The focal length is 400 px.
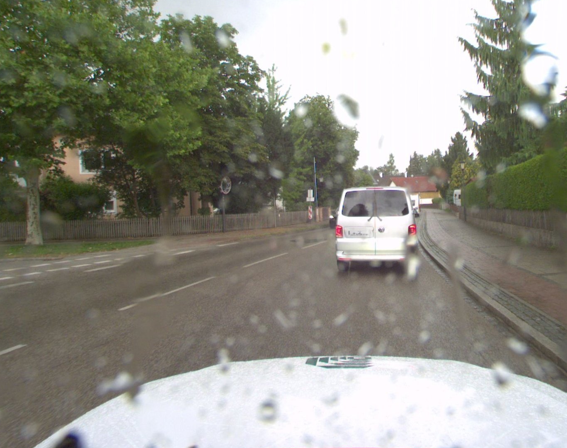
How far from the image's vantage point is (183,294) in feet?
24.8

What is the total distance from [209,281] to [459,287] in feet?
16.4

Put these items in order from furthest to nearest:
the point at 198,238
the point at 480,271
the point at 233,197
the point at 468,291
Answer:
the point at 233,197
the point at 198,238
the point at 480,271
the point at 468,291

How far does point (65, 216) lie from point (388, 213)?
65.6 ft

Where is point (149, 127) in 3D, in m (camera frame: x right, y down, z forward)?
(-4.75, -3.47, 15.16)

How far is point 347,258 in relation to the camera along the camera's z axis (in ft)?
28.2

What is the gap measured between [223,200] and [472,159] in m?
45.5

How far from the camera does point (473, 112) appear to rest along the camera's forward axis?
55.9 ft

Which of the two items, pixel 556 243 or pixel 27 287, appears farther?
pixel 556 243

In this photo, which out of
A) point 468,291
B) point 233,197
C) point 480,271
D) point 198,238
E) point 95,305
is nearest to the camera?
point 468,291

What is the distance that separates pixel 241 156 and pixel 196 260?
919 cm

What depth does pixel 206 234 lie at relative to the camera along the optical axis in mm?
22570

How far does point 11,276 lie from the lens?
10671mm

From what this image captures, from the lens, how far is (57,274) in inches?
422

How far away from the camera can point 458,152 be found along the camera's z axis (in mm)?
51636

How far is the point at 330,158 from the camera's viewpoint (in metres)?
42.5

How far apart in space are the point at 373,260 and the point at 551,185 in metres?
5.73

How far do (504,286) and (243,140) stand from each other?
16117 mm

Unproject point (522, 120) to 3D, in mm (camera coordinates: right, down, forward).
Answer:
(10198, -4345, 15799)

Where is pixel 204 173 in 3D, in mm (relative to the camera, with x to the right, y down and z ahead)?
(-3722, -2496, 20333)

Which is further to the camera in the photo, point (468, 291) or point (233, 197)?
point (233, 197)

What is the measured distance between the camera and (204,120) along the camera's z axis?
20.8m

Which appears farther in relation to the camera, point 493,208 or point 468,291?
point 493,208
